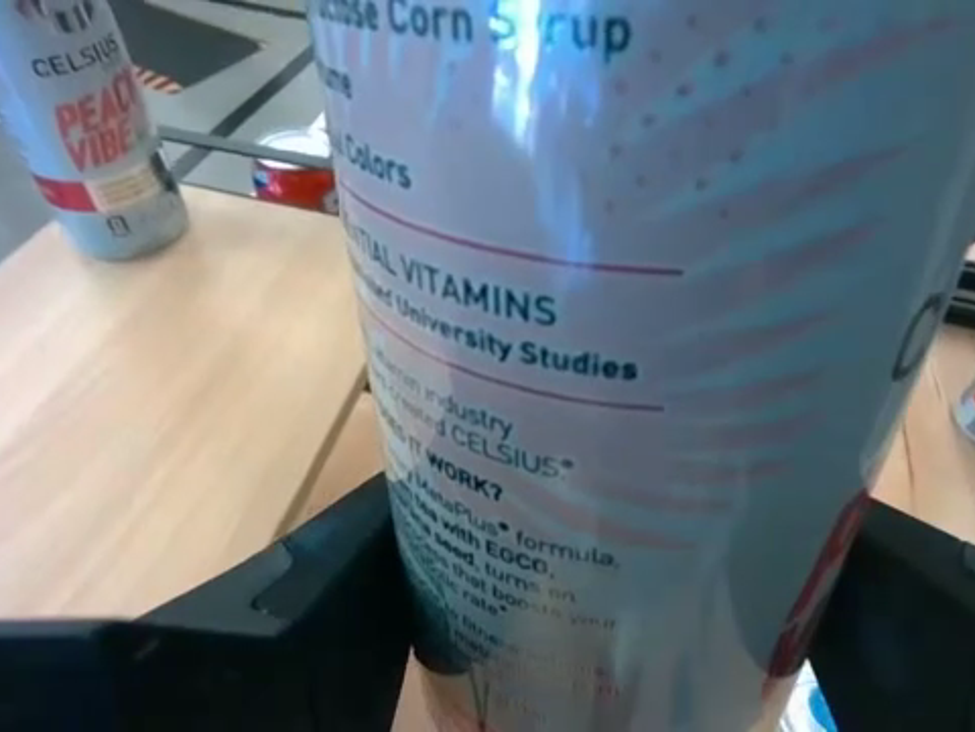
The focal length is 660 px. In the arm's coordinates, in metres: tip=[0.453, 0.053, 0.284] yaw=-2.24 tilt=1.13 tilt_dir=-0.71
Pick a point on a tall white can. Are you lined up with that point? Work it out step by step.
Tall white can: at (667, 186)
Where the gripper would land, going straight down: below the picture
Error right in the picture ≈ -0.007 m
Error up in the picture ≈ -0.023 m (measured parallel to the ground, though from here the point appears above the landing spot)
Picture right, in the arm's axes = (cos(yaw), sin(yaw)) = (cos(-2.24), sin(-2.24)) = (-0.620, -0.784)
Picture up, in the arm's axes = (-sin(yaw), cos(yaw)) = (0.784, -0.620)
Move = error right × picture right + error up × picture up = -0.007 × (-0.620, -0.784) + (-0.023) × (0.784, -0.620) = (-0.014, 0.020) m
New position = tip + move = (0.453, 0.053) + (-0.014, 0.020) = (0.439, 0.073) m
Distance to move = √((-0.014)² + 0.020²) = 0.024 m
Lined up (within 0.02 m)? 0.024 ≥ 0.02, so no
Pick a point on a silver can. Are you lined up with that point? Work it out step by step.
Silver can: at (43, 49)
Where the gripper would land, going straight down: below the picture
Error right in the picture ≈ -0.203 m
Error up in the picture ≈ 0.203 m
Picture right, in the arm's axes = (cos(yaw), sin(yaw)) = (cos(-2.24), sin(-2.24)) = (-0.620, -0.784)
Picture up, in the arm's axes = (-sin(yaw), cos(yaw)) = (0.784, -0.620)
Move = error right × picture right + error up × picture up = -0.203 × (-0.620, -0.784) + 0.203 × (0.784, -0.620) = (0.285, 0.033) m
New position = tip + move = (0.453, 0.053) + (0.285, 0.033) = (0.738, 0.086) m
Distance to move = √(0.285² + 0.033²) = 0.287 m
Lined up (within 0.02 m)? 0.287 ≥ 0.02, so no
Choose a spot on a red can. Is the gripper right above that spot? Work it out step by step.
Red can: at (297, 186)
Where the gripper would land, going straight down: below the picture
Error right in the picture ≈ -0.163 m
Error up in the picture ≈ 0.340 m
Picture right, in the arm's axes = (cos(yaw), sin(yaw)) = (cos(-2.24), sin(-2.24)) = (-0.620, -0.784)
Picture up, in the arm's axes = (-sin(yaw), cos(yaw)) = (0.784, -0.620)
Move = error right × picture right + error up × picture up = -0.163 × (-0.620, -0.784) + 0.340 × (0.784, -0.620) = (0.368, -0.083) m
New position = tip + move = (0.453, 0.053) + (0.368, -0.083) = (0.821, -0.030) m
Distance to move = √(0.368² + (-0.083)²) = 0.377 m
Lined up (within 0.02 m)? 0.377 ≥ 0.02, so no
